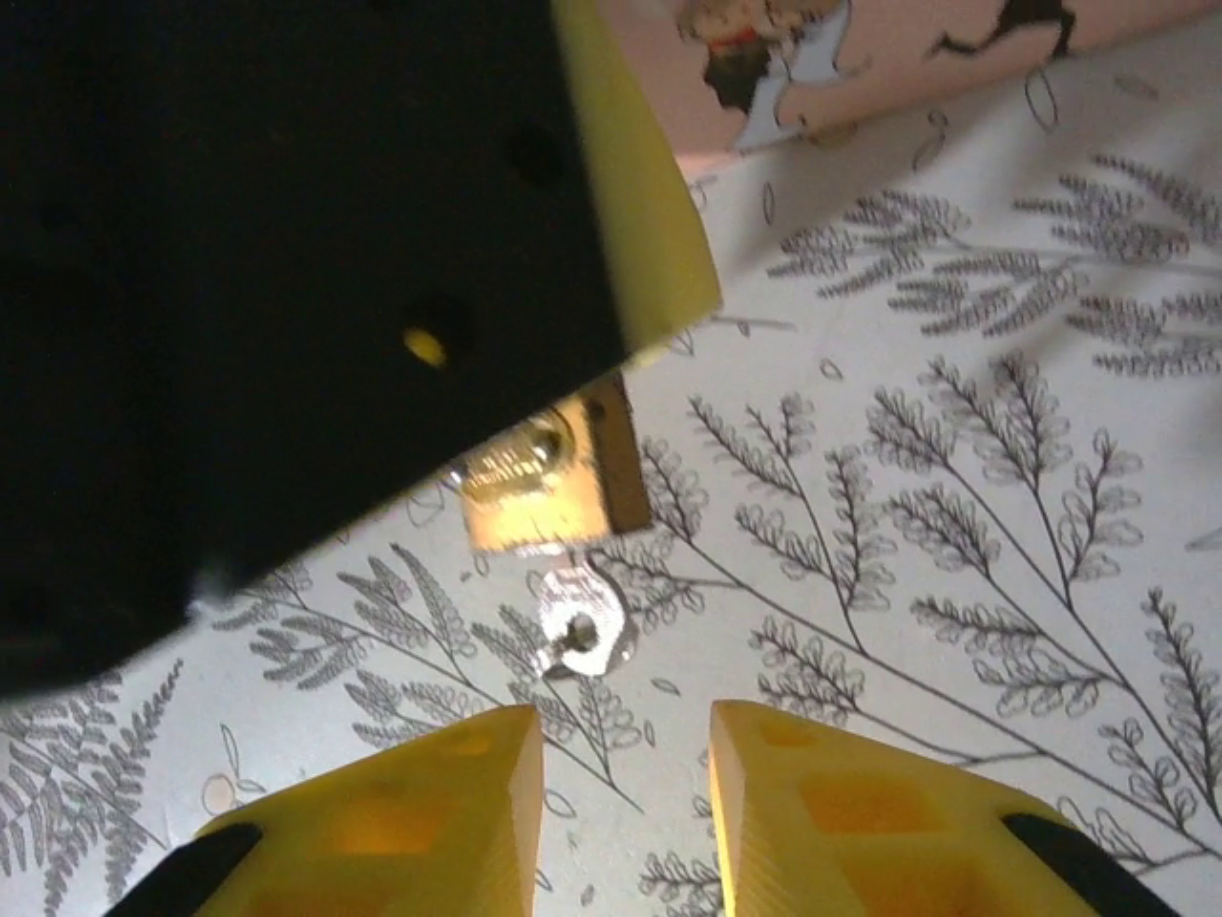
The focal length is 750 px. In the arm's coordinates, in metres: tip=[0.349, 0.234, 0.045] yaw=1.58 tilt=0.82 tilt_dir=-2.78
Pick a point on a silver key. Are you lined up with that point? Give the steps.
Silver key: pixel (587, 627)
Going straight down, the gripper lands at: (691, 731)
Gap right in the image ≈ -0.018 m
Gap up in the image ≈ 0.018 m
Image right, in the arm's axes = (cos(yaw), sin(yaw)) = (cos(1.58), sin(1.58)) = (-0.009, 1.000)
Image up, in the arm's axes = (-sin(yaw), cos(yaw)) = (-1.000, -0.009)
Move = gap right × image right + gap up × image up = -0.018 × (-0.009, 1.000) + 0.018 × (-1.000, -0.009) = (-0.018, -0.018) m
Goal = tip + move = (0.349, 0.234) + (-0.018, -0.018) = (0.331, 0.216) m
Length of the move = √((-0.018)² + (-0.018)²) = 0.025 m
Lined up (within 0.02 m)? 0.025 ≥ 0.02, so no
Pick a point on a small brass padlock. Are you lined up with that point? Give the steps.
Small brass padlock: pixel (537, 501)
Going straight down, the gripper lands at: (691, 731)
Gap right in the image ≈ -0.006 m
Gap up in the image ≈ 0.029 m
Image right, in the arm's axes = (cos(yaw), sin(yaw)) = (cos(1.58), sin(1.58)) = (-0.009, 1.000)
Image up, in the arm's axes = (-sin(yaw), cos(yaw)) = (-1.000, -0.009)
Move = gap right × image right + gap up × image up = -0.006 × (-0.009, 1.000) + 0.029 × (-1.000, -0.009) = (-0.029, -0.006) m
Goal = tip + move = (0.349, 0.234) + (-0.029, -0.006) = (0.320, 0.228) m
Length of the move = √((-0.029)² + (-0.006)²) = 0.030 m
Lined up (within 0.02 m)? 0.030 ≥ 0.02, so no
